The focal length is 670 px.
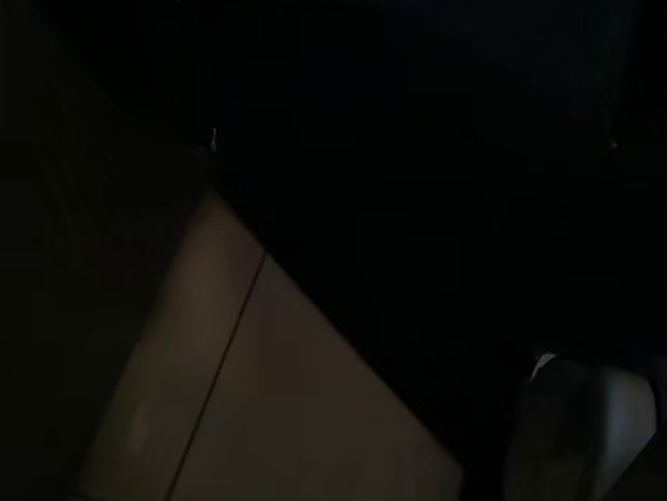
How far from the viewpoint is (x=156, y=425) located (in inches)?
25.94

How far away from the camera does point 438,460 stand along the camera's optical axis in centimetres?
60.9

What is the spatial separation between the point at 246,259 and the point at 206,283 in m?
0.049

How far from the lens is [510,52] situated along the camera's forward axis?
0.696 metres

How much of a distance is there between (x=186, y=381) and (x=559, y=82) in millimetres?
496

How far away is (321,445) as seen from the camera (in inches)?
24.83

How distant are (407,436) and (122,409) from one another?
28.3 cm

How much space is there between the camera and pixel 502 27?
0.694 m

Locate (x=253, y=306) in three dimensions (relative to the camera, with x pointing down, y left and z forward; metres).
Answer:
(0.057, 0.082, 0.687)

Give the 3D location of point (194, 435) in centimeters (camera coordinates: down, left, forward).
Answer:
(17.8, 13.4, 65.0)

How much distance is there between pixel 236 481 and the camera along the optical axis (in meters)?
0.630

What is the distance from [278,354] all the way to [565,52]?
1.451 ft

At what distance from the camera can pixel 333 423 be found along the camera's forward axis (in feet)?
2.085

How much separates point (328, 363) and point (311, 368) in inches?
0.68

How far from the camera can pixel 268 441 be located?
63.8cm

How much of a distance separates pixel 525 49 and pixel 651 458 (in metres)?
0.545

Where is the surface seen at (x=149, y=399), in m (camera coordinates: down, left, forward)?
(0.148, 0.182, 0.668)

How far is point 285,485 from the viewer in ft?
2.043
